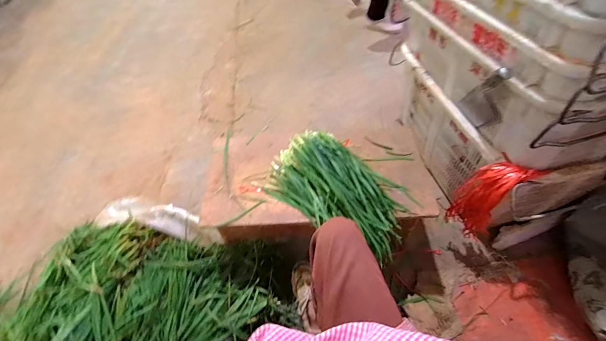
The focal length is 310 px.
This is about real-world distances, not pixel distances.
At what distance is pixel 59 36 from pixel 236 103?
108.9 centimetres

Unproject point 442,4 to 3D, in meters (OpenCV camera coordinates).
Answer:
(0.350, -0.416, 0.772)

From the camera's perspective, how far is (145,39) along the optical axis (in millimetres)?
1576

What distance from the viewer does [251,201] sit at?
77.1 centimetres

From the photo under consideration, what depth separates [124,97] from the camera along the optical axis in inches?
53.42

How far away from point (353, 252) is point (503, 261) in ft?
2.024

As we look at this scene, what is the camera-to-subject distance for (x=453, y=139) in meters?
0.897

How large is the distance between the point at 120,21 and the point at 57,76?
0.496 metres

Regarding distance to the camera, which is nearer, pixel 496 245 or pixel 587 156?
pixel 587 156

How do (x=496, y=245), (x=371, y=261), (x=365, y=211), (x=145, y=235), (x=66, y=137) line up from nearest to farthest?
1. (x=371, y=261)
2. (x=365, y=211)
3. (x=145, y=235)
4. (x=496, y=245)
5. (x=66, y=137)

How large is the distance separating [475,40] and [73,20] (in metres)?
1.998

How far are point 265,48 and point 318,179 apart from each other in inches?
43.52

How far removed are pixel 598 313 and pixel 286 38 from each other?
1568 millimetres

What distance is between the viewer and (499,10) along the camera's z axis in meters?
0.610

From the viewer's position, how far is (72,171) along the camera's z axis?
3.845 feet

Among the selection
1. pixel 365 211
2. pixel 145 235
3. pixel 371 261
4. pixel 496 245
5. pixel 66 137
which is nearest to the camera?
pixel 371 261

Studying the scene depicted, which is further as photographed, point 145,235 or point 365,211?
point 145,235

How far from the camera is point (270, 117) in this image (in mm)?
1299

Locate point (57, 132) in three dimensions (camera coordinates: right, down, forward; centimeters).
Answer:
(-102.3, -15.7, 128.5)

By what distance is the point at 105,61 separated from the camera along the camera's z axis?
1479 mm

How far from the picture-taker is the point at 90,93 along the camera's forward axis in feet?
4.469

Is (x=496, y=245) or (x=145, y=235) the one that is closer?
(x=145, y=235)

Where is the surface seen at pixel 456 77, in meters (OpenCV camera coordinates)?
(0.408, -0.248, 0.818)
